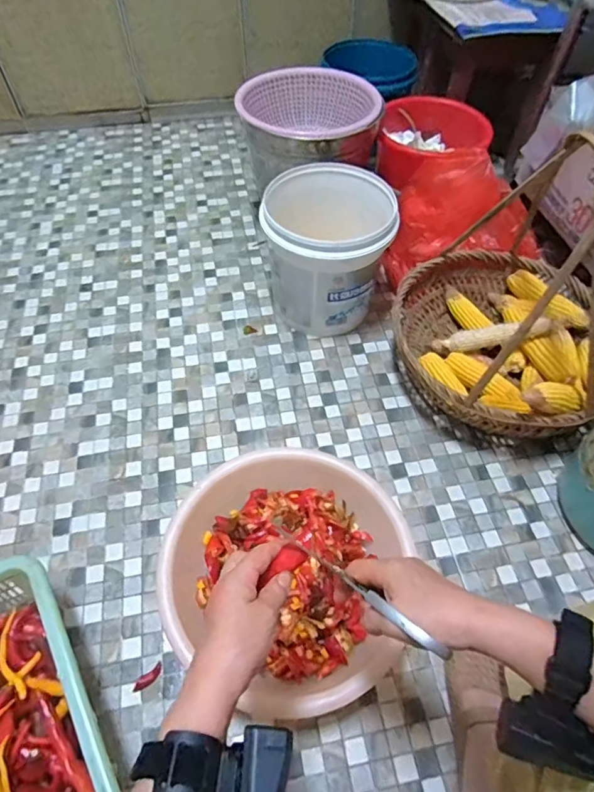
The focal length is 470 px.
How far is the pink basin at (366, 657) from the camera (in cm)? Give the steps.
Endpoints: (287, 448), (287, 721)
Physical span ≈ 41.0 cm
Span in the image = 721 − 448 = 273 px
Depth = focal length × physical span ÷ span in the image = 470 × 41.0 ÷ 273 = 70.6 cm
